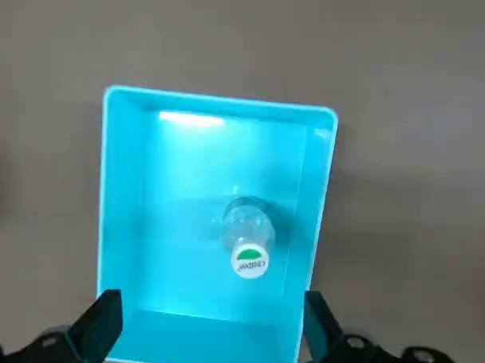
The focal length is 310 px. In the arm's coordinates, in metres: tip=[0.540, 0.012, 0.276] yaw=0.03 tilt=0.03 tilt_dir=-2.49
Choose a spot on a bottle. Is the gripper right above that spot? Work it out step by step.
Bottle: pixel (248, 228)
Going straight down, the gripper lands at: (230, 220)
Error right in the picture ≈ 0.019 m
Error up in the picture ≈ 0.001 m
Picture right, in the arm's axes = (cos(yaw), sin(yaw)) = (cos(0.03), sin(0.03)) = (1.000, 0.030)
Picture up, in the arm's axes = (-sin(yaw), cos(yaw)) = (-0.030, 1.000)
Move = error right × picture right + error up × picture up = 0.019 × (1.000, 0.030) + 0.001 × (-0.030, 1.000) = (0.019, 0.002) m
Target = tip + move = (0.540, 0.012) + (0.019, 0.002) = (0.559, 0.014) m
Distance to move = √(0.019² + 0.002²) = 0.019 m
Lined up (within 0.02 m)? 0.019 < 0.02, so yes
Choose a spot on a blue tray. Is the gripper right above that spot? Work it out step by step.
Blue tray: pixel (183, 154)
Going straight down, the gripper lands at: (230, 220)
Error right in the picture ≈ -0.068 m
Error up in the picture ≈ 0.067 m
Picture right, in the arm's axes = (cos(yaw), sin(yaw)) = (cos(0.03), sin(0.03)) = (1.000, 0.030)
Picture up, in the arm's axes = (-sin(yaw), cos(yaw)) = (-0.030, 1.000)
Move = error right × picture right + error up × picture up = -0.068 × (1.000, 0.030) + 0.067 × (-0.030, 1.000) = (-0.070, 0.065) m
Target = tip + move = (0.540, 0.012) + (-0.070, 0.065) = (0.470, 0.077) m
Distance to move = √((-0.070)² + 0.065²) = 0.096 m
Lined up (within 0.02 m)? 0.096 ≥ 0.02, so no
